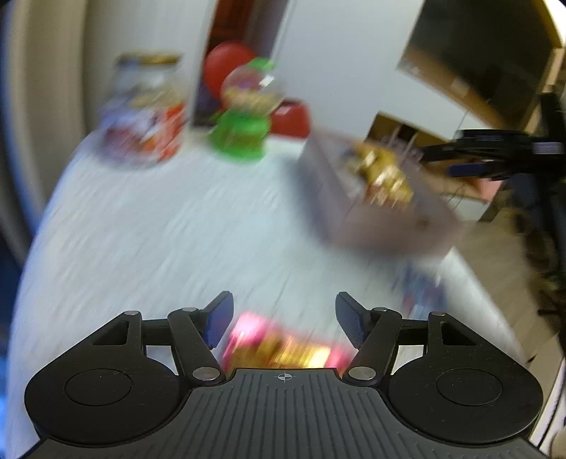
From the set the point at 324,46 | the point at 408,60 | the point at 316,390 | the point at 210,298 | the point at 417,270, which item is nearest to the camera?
the point at 316,390

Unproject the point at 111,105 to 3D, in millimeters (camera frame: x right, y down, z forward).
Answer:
(-201, -151, 234)

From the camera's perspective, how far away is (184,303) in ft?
0.62

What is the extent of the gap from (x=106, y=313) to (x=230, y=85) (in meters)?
0.30

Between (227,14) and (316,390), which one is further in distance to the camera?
(227,14)

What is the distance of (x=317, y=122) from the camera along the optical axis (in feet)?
2.81

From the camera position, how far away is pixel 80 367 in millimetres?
51

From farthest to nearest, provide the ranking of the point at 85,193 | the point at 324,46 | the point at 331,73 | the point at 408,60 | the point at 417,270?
the point at 408,60 > the point at 331,73 > the point at 324,46 > the point at 417,270 > the point at 85,193

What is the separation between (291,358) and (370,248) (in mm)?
163

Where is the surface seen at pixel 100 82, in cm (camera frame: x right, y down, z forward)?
(-39.6, -32.9, 39.5)

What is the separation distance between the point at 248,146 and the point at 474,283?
0.40 metres

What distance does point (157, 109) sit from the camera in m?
0.26

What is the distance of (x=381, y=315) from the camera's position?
0.10 meters

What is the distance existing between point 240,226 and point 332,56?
71.5cm

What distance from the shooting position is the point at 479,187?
1.73 meters

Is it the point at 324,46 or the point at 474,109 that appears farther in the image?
the point at 474,109

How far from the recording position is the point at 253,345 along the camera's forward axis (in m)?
0.18

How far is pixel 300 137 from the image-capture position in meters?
0.62

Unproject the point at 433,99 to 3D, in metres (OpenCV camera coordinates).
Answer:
(0.646, -0.589, 0.908)

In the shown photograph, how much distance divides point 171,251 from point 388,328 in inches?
7.69

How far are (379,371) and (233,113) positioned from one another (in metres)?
0.36

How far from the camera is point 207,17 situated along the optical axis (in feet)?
1.46
